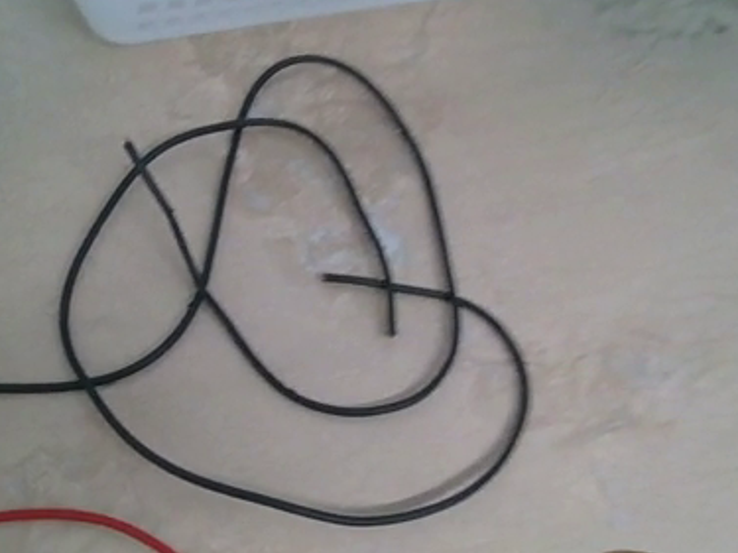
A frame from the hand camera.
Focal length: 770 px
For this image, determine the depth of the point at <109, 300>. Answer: Roughly 10.4 inches.
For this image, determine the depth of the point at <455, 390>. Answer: Roughly 11.2 inches.
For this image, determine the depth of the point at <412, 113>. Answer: Roughly 13.0 inches.
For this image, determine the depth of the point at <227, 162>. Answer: Roughly 11.7 inches.
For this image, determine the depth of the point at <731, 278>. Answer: Roughly 13.2 inches.
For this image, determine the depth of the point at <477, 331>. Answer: Roughly 11.7 inches.
